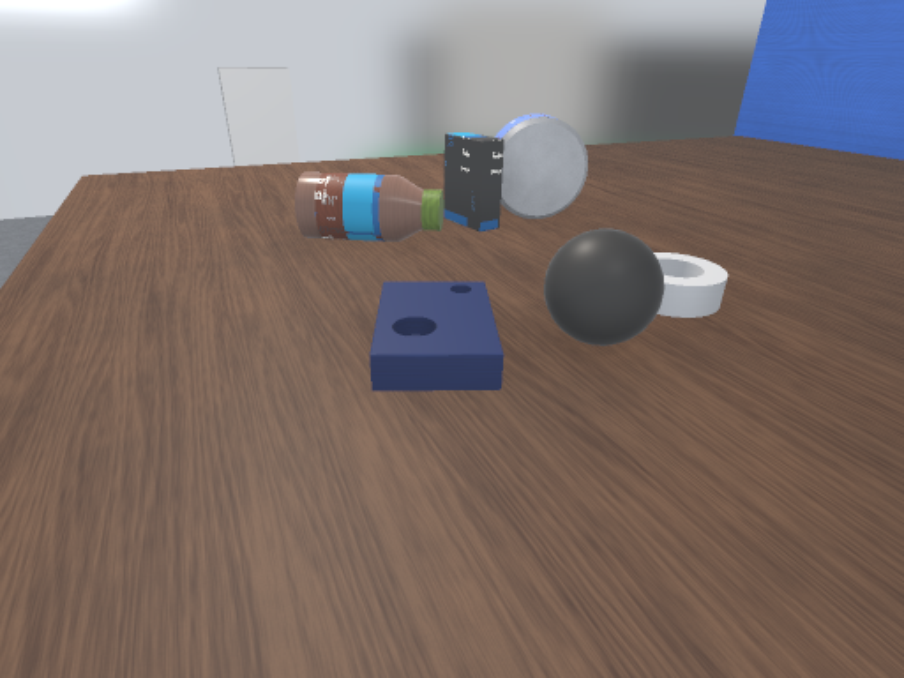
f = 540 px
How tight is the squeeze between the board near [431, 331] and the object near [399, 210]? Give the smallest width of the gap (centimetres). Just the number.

10.7

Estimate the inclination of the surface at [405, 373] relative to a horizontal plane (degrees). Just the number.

90

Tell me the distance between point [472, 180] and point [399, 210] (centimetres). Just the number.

7.9

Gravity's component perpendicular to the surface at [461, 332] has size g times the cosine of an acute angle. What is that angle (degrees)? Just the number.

0

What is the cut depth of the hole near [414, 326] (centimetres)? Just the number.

1.0

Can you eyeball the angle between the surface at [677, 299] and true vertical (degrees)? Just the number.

0

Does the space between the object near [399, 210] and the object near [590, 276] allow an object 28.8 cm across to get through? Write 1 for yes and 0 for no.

0

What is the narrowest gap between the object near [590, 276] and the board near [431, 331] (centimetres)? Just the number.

2.7

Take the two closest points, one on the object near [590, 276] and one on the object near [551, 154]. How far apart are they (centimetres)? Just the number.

19.6

